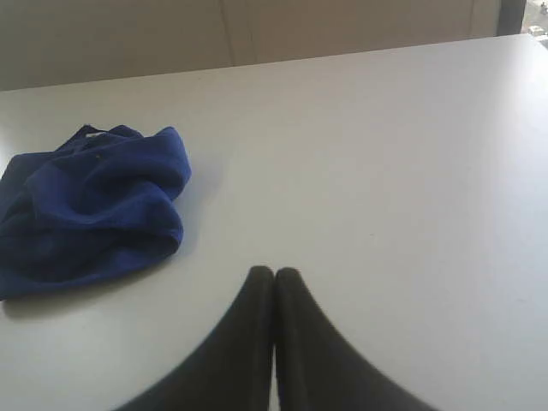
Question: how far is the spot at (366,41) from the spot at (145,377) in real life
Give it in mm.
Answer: 882 mm

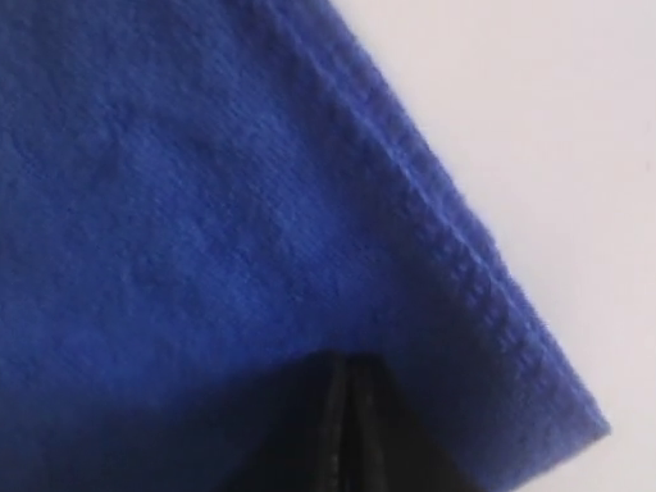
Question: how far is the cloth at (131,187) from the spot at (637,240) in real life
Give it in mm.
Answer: 88 mm

